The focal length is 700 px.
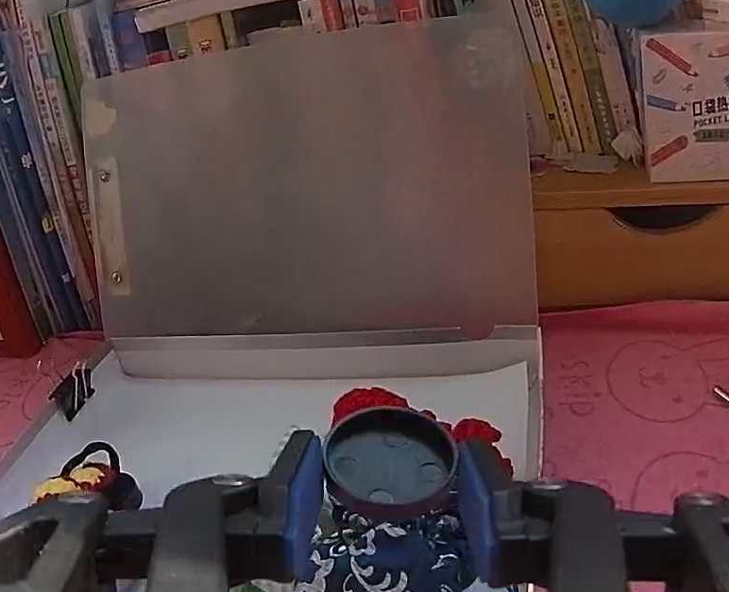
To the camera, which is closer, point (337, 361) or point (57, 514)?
point (57, 514)

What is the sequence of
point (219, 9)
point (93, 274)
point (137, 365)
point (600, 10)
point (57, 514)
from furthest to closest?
point (93, 274) > point (137, 365) > point (219, 9) > point (600, 10) > point (57, 514)

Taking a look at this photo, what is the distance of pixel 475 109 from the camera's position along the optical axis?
15.74 inches

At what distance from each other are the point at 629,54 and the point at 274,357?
0.312m

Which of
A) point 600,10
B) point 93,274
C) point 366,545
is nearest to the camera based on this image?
point 366,545

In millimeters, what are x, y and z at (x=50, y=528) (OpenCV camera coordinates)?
(-42, 31, 83)

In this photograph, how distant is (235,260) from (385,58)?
167mm

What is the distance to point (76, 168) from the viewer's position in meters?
0.500

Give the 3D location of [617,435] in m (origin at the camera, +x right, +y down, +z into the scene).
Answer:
(0.136, 0.076, 0.359)

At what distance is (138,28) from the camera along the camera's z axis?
44.8 centimetres

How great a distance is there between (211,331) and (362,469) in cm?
37.6

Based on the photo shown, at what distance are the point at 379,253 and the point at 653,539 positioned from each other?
14.16 inches

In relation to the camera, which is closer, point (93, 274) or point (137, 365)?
point (137, 365)

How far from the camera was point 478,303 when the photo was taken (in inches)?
16.64

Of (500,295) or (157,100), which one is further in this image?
(157,100)

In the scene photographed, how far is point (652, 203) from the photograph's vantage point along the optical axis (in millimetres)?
415

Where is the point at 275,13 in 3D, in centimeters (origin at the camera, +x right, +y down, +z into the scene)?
(-6.2, -19.1, 44.9)

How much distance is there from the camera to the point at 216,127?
454mm

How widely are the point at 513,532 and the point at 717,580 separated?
0.032 meters

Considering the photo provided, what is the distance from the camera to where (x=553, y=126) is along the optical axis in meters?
0.472

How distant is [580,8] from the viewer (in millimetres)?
427

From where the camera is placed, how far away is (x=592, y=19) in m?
0.428

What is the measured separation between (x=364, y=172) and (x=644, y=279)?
19.4 cm
